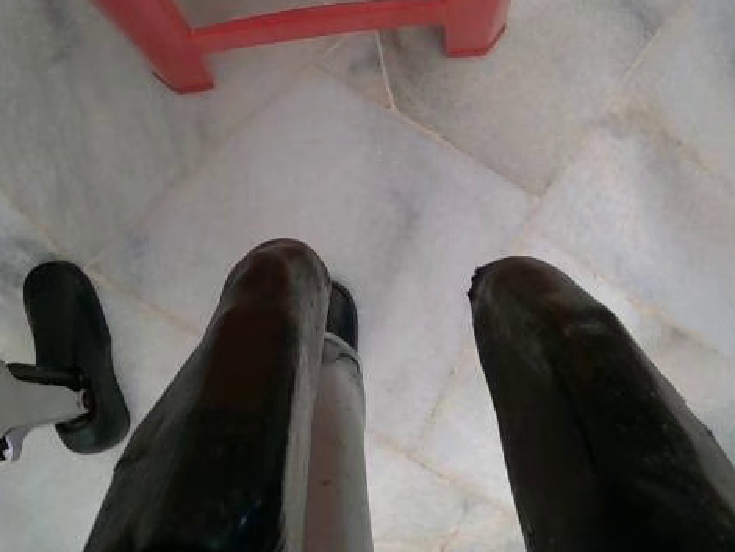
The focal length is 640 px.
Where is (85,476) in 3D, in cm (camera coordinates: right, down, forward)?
(-29.6, 20.8, 66.1)

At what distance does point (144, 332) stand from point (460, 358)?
322 mm

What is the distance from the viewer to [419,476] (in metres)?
0.650

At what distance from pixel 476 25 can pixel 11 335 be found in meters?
0.551

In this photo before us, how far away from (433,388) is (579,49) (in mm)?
368

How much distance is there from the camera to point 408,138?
0.616 meters

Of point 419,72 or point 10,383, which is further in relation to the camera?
point 419,72

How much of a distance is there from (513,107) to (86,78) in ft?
1.409

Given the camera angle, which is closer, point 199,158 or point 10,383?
point 10,383

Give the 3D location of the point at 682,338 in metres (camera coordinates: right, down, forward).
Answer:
(0.323, 0.064, 0.644)

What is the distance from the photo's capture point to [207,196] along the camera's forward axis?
62.5 centimetres

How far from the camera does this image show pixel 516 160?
61.9 cm

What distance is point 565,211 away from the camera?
2.054 feet

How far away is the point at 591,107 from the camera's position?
610 mm

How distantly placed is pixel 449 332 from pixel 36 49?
0.505 metres

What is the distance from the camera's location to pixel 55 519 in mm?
668

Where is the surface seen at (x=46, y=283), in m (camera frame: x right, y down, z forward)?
(-0.320, 0.007, 0.618)

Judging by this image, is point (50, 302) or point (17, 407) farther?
point (50, 302)

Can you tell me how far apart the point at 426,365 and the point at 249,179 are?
0.258 m

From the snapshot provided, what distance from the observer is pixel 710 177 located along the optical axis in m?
0.619

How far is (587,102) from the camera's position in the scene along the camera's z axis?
24.01 inches
